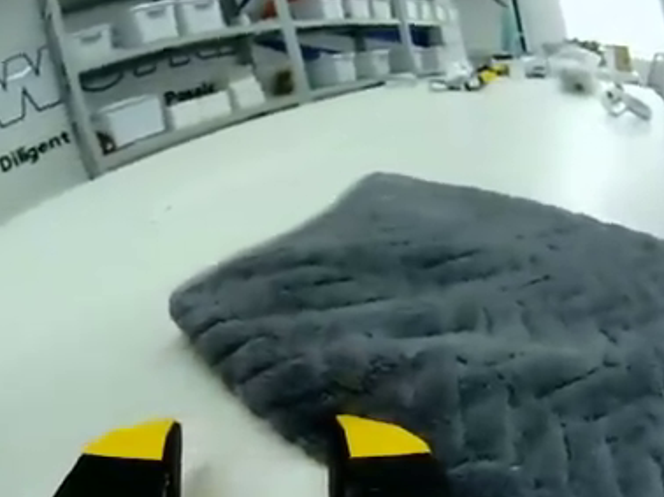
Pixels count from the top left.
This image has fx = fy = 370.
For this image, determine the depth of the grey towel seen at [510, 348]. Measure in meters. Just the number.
0.11

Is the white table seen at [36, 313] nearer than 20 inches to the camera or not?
Yep.

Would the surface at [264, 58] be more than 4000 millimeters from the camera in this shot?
Nope.

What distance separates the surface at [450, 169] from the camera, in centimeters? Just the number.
38

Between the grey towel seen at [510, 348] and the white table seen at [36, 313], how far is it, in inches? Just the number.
13

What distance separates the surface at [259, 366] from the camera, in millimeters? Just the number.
142

